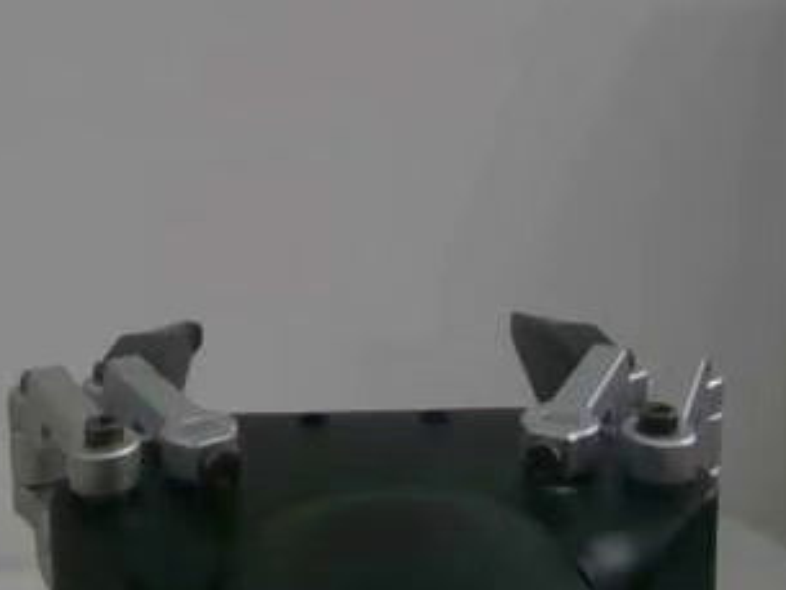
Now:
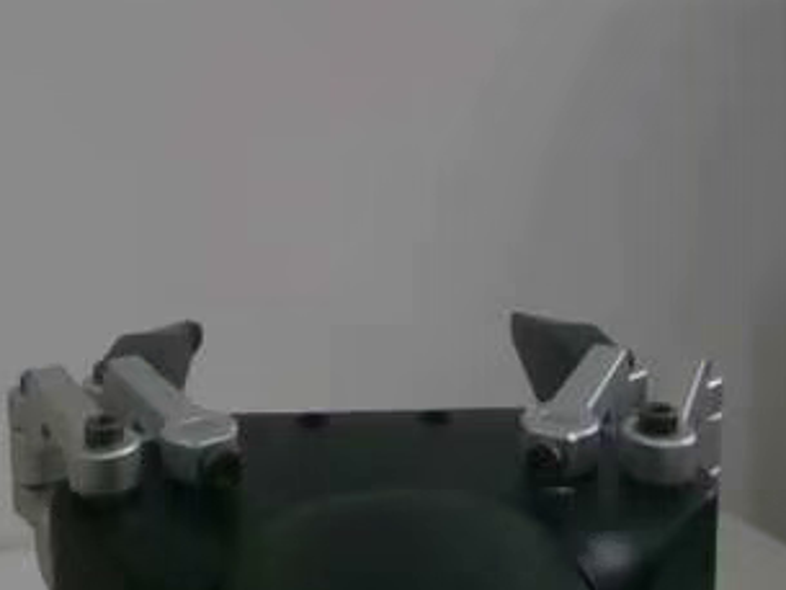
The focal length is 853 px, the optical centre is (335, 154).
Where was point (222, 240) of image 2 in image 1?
[259, 263]
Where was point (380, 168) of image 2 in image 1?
[414, 190]
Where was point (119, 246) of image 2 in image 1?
[158, 269]
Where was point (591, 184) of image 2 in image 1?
[627, 203]
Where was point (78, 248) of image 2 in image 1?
[118, 272]
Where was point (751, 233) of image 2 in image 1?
out of view
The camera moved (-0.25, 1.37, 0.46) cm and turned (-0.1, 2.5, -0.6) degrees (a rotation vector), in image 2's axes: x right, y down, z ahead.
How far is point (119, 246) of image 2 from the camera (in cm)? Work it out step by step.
Match in image 1: (158, 269)
Lens distortion: small
Without the rotation = (158, 269) rotated by (0.1, -2.5, 0.6) degrees = (118, 267)
Shift in y = 267 - 246 = 21 px
Pixels from centre = 267 - 154 = 113 px
Depth = (focal length * move down - pixels from centre * move ahead) / shift = (853 * 1.37 - 113 * 0.46) / 21 = (1168.61 - 51.98) / 21 = 1116.63 / 21 = 53.2 cm
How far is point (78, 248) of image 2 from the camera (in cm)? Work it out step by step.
Match in image 1: (118, 272)
Lens distortion: small
Without the rotation = (118, 272) rotated by (0.1, -2.5, 0.6) degrees = (77, 269)
Shift in y = 269 - 248 = 21 px
Pixels from centre = 269 - 154 = 115 px
Depth = (focal length * move down - pixels from centre * move ahead) / shift = (853 * 1.37 - 115 * 0.46) / 21 = (1168.61 - 52.9) / 21 = 1115.71 / 21 = 53.1 cm
